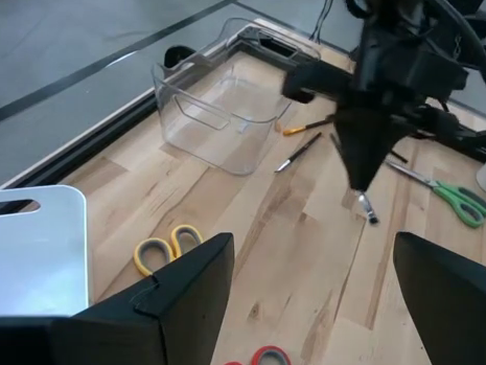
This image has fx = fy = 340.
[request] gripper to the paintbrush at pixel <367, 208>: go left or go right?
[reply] The answer is right.
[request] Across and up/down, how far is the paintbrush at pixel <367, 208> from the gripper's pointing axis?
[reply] The gripper should go 107 mm right and 144 mm down.
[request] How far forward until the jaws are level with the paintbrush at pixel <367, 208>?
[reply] Approximately 359 mm.
